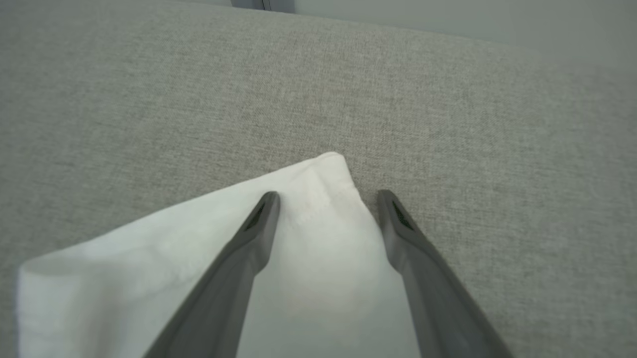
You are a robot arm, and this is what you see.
dist the spot at pixel 307,52 to the spot at pixel 415,118 (inches) = 2.7
depth at the spot at pixel 379,157 (inches) = 4.5
the spot at pixel 432,56 camera range (inches) = 5.3
